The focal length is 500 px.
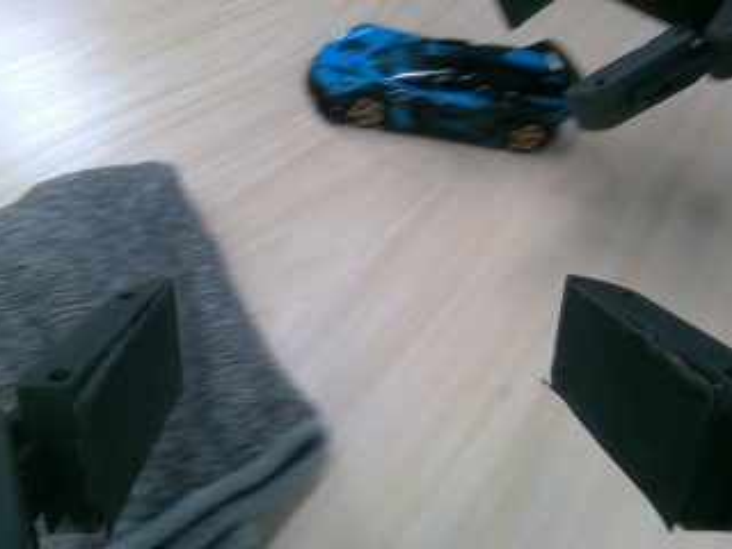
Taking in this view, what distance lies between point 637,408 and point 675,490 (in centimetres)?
1.2

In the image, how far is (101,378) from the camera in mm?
68

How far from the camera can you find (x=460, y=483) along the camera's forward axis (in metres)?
0.174

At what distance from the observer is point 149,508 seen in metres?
0.130

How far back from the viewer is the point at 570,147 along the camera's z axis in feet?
1.007

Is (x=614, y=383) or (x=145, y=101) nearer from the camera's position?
(x=614, y=383)

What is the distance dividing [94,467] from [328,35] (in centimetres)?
31.7

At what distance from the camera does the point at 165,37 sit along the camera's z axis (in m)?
0.285

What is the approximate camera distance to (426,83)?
0.269 m

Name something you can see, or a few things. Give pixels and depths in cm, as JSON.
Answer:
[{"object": "cloth", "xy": [62, 261], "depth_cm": 15.9}]

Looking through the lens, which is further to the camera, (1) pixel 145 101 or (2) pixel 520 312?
(1) pixel 145 101

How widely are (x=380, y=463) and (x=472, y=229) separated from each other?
0.124 m

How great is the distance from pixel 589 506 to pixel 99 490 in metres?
0.170

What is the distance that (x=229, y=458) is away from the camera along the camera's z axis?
14.0 centimetres

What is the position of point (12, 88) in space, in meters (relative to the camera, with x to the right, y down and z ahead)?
(-0.178, -0.094, 0.234)

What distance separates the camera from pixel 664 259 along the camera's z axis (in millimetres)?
267

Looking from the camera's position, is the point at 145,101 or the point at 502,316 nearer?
the point at 502,316

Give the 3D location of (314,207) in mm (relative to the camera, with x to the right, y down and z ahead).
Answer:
(-25, -32, 232)
